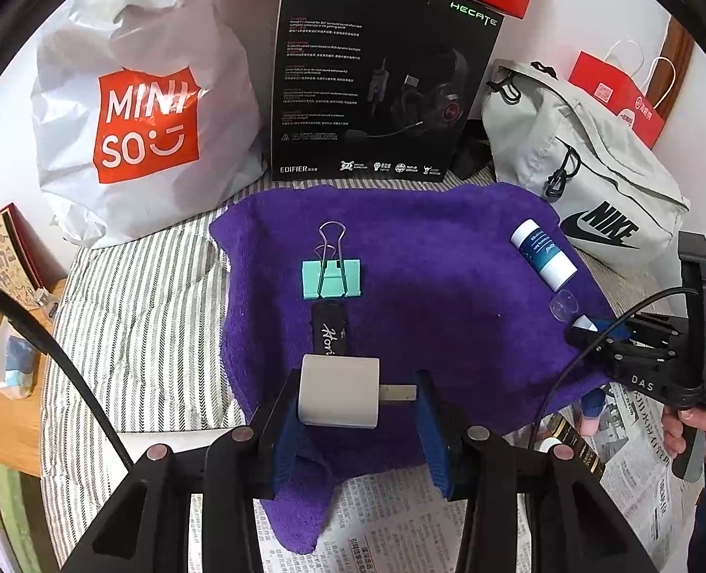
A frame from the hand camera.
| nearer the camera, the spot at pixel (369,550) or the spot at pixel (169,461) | the spot at pixel (169,461) |
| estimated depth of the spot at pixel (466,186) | 11 inches |
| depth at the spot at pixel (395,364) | 7 inches |
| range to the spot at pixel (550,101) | 9 inches |
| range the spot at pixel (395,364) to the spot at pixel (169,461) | 6 inches |
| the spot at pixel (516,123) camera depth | 11 inches |
